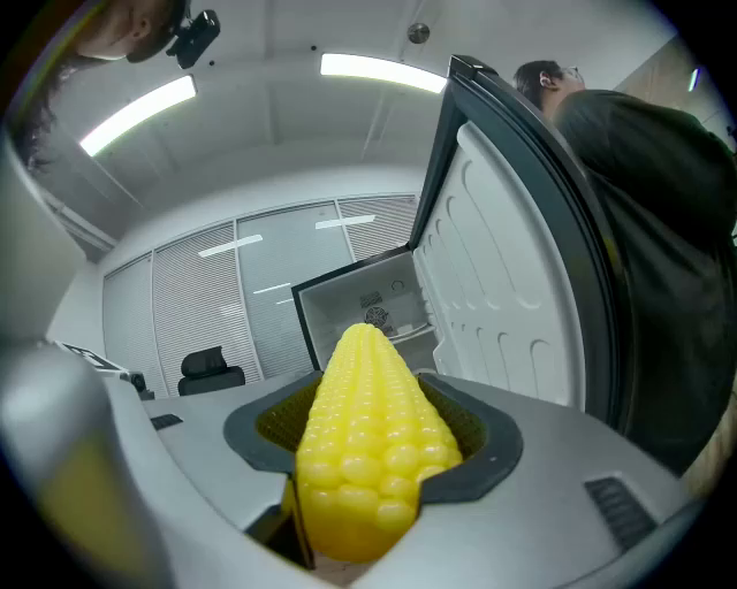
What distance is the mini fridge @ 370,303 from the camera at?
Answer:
about 0.69 m
